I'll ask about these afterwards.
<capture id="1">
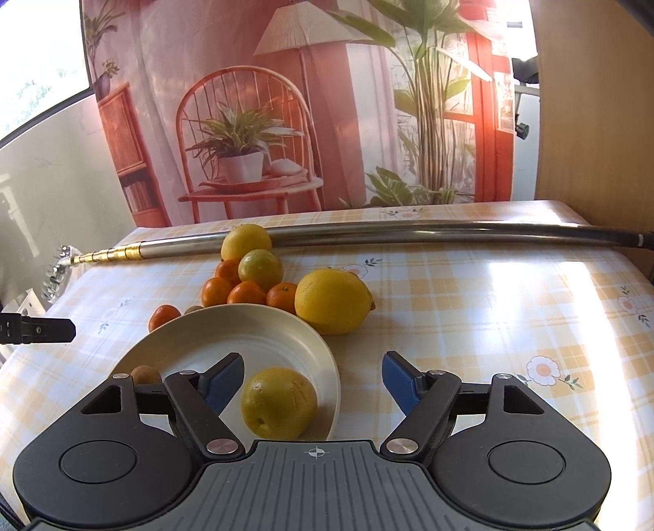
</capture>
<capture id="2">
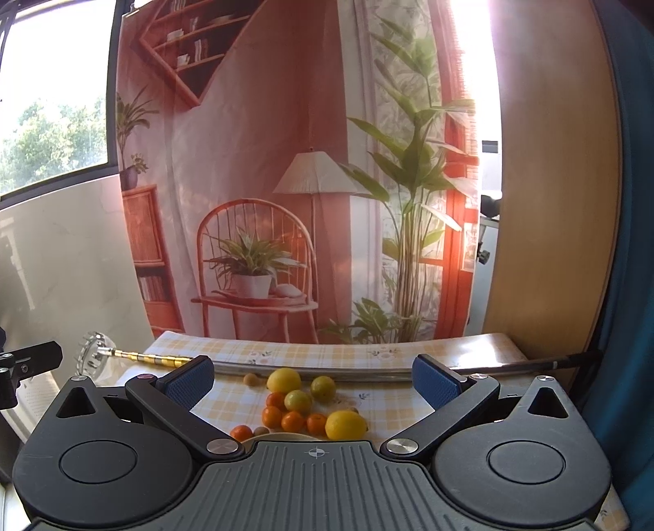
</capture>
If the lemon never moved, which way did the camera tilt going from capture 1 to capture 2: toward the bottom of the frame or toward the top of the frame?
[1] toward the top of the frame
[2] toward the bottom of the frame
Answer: [1] toward the top of the frame
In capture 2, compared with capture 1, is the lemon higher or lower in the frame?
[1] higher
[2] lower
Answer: [2] lower
